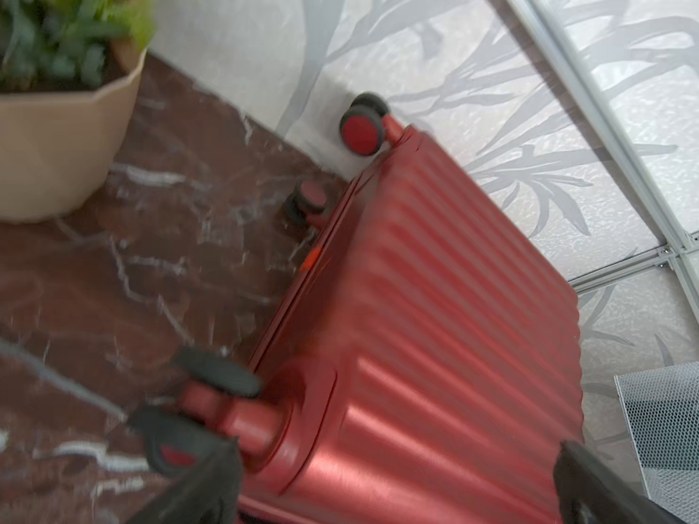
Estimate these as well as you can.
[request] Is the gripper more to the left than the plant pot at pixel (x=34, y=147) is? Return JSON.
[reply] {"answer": false}
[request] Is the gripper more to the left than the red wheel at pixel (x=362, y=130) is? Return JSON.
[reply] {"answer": false}
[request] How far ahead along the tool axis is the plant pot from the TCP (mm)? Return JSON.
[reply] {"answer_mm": 176}
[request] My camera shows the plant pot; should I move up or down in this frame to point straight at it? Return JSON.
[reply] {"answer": "up"}
